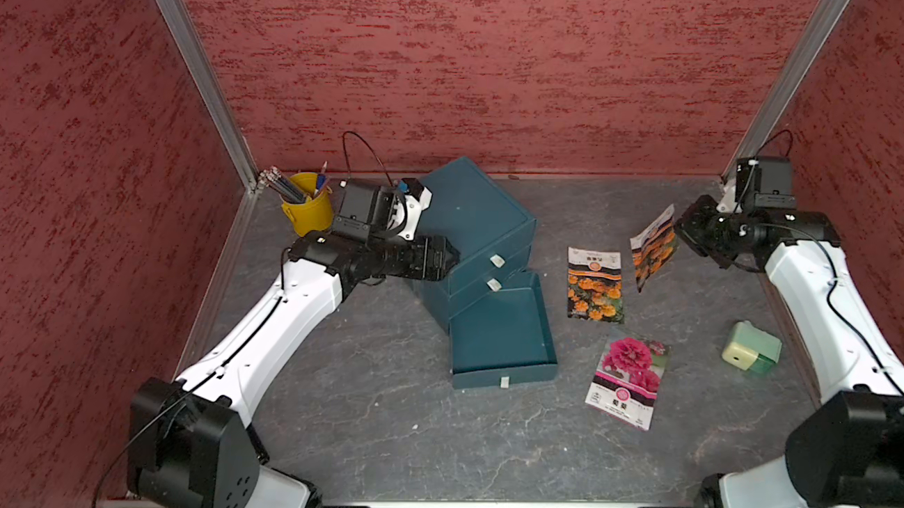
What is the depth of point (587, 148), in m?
1.204
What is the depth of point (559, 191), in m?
1.220
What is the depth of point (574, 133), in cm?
116.9
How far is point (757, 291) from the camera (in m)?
1.051
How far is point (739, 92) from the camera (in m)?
1.089
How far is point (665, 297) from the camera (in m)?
1.028
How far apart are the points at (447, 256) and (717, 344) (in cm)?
57.8
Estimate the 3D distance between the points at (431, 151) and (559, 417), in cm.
66.4
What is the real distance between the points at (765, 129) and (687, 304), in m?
0.454
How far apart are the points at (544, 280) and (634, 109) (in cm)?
43.2
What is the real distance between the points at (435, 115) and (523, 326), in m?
0.500
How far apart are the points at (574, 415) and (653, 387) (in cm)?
15.5
